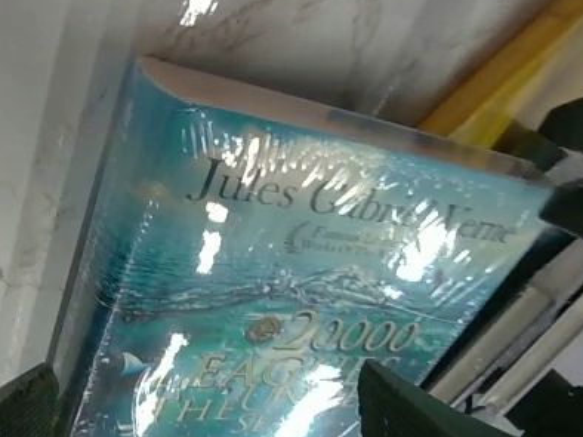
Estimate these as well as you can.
Which direction, left or right in the image, do you nudge the light blue book at (278, 240) to move it farther from the yellow book at (545, 68)? Left
Which way should the gripper drift, left or right, to steer clear of the yellow book at (545, 68)? Left
If a banner gradually covered the image from the top down, which of the yellow book at (545, 68) or the light blue book at (278, 240) would be hidden first? The yellow book
